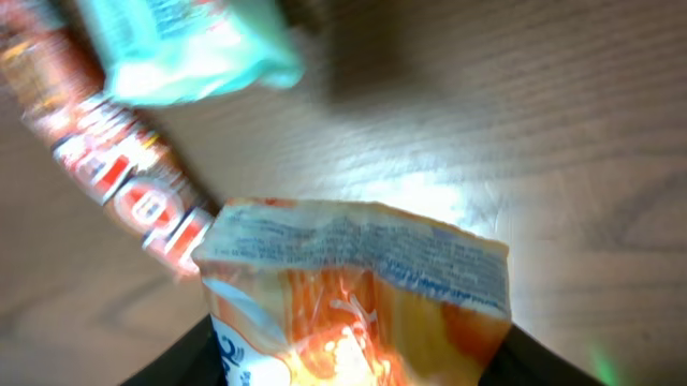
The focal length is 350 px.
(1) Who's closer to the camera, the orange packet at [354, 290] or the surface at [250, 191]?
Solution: the orange packet at [354, 290]
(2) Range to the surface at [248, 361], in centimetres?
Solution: 6.7 centimetres
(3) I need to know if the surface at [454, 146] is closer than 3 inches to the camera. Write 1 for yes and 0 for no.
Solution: 0
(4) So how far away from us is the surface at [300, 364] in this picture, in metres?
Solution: 0.066 metres
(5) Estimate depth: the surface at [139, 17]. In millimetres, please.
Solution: 122 millimetres
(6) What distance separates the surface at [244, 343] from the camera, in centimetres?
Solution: 6.6 centimetres
